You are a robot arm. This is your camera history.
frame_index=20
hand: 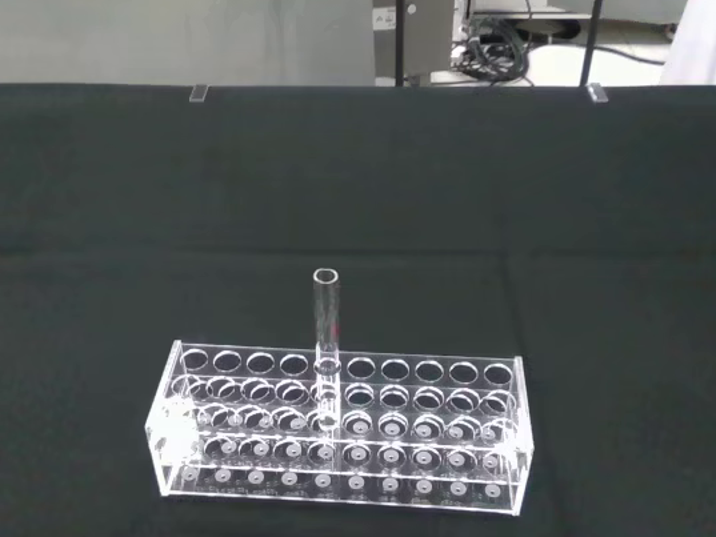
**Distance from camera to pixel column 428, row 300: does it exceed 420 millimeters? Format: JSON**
{"estimate": true}

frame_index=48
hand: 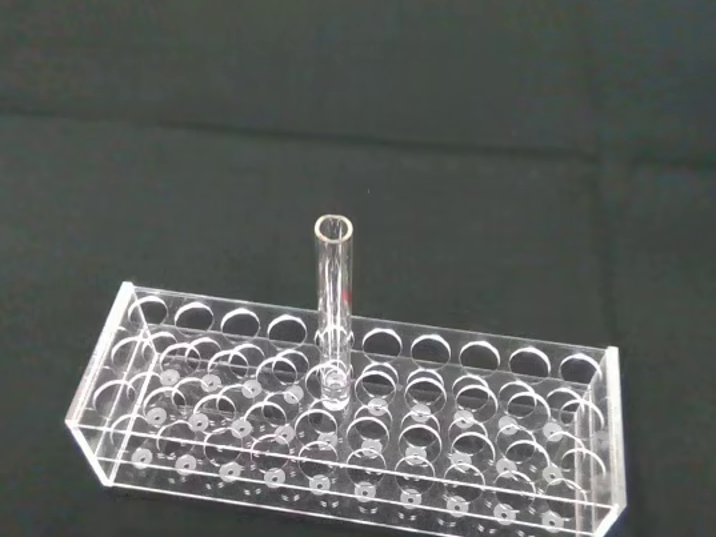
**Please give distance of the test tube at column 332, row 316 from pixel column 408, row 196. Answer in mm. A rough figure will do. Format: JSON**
{"estimate_mm": 197}

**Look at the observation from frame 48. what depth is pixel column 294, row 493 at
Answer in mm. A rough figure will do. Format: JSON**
{"estimate_mm": 422}

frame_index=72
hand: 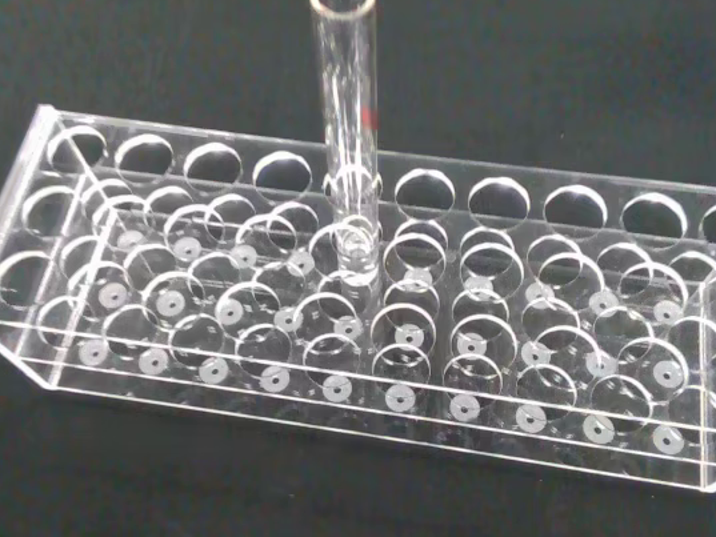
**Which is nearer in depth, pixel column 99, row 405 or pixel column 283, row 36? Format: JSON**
{"estimate": "pixel column 99, row 405"}

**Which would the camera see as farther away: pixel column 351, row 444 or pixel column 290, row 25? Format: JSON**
{"estimate": "pixel column 290, row 25"}

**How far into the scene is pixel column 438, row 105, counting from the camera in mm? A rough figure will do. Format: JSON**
{"estimate_mm": 368}

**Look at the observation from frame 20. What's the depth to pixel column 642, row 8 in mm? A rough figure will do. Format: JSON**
{"estimate_mm": 2758}

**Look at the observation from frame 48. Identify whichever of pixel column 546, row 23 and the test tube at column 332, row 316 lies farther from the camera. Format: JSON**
{"estimate": "pixel column 546, row 23"}

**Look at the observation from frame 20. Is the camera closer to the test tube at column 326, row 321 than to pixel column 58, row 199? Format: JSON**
{"estimate": true}

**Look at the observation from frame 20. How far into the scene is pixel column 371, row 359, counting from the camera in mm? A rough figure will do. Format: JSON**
{"estimate_mm": 577}

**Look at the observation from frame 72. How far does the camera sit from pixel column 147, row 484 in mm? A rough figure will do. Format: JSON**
{"estimate_mm": 296}

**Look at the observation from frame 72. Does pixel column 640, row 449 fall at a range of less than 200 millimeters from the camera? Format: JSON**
{"estimate": false}

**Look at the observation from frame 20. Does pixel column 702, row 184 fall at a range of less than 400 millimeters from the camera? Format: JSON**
{"estimate": false}

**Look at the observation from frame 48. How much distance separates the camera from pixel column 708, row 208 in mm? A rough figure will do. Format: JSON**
{"estimate_mm": 550}

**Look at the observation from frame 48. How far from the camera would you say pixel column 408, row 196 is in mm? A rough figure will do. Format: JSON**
{"estimate_mm": 555}

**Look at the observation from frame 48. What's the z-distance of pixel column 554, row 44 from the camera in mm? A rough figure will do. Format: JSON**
{"estimate_mm": 656}

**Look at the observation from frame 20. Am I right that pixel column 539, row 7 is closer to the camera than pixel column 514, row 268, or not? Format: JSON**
{"estimate": false}

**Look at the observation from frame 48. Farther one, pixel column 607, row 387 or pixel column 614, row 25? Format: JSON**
{"estimate": "pixel column 614, row 25"}

